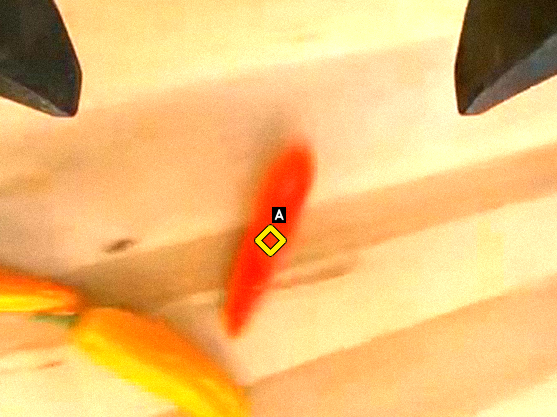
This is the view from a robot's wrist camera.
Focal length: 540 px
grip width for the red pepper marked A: 13 millimetres.
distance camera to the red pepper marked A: 154 millimetres.
